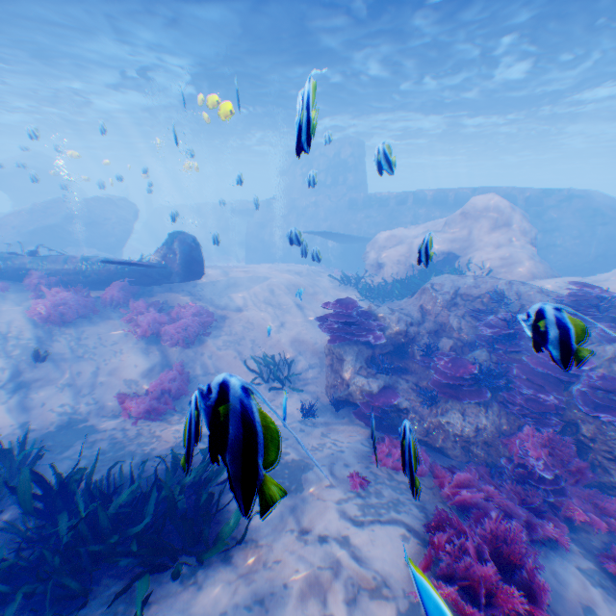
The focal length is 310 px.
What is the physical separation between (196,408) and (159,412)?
6633 mm

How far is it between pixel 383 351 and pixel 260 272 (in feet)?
26.3

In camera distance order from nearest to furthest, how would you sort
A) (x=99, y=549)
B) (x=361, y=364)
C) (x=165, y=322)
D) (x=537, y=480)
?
(x=99, y=549) < (x=537, y=480) < (x=361, y=364) < (x=165, y=322)

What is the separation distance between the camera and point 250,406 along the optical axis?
4.54 feet

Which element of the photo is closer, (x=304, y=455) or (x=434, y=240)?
(x=304, y=455)

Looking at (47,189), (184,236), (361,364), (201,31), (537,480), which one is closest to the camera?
(537,480)

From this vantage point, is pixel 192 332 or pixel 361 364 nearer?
pixel 361 364

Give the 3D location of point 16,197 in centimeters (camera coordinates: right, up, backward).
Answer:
(-2939, 1113, -3109)

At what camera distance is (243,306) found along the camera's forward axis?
40.1ft

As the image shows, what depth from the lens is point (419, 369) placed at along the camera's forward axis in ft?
27.3

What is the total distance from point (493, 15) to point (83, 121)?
1318 inches

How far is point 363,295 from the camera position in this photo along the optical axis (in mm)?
13578

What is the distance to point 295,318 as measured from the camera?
1218 cm

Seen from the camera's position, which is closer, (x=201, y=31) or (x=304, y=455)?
(x=304, y=455)

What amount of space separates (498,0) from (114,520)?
18942 mm

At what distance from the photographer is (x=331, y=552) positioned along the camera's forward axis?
13.0ft

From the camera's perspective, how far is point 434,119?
2659cm

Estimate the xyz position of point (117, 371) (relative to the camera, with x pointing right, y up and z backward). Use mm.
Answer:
(-5719, -1897, -9266)

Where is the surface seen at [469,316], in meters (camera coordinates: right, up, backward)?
(4.78, -0.24, -9.12)

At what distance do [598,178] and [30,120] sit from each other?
101 metres

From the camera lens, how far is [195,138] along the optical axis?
115ft

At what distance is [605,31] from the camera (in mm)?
13281

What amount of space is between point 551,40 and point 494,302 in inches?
558
